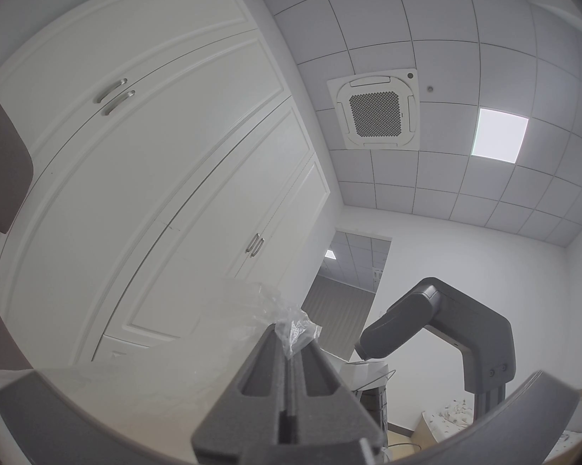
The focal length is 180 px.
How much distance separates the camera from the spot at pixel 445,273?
193.6 cm
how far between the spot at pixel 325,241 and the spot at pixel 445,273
181.3 cm
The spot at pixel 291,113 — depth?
89.8 cm
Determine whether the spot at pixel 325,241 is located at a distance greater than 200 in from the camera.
no
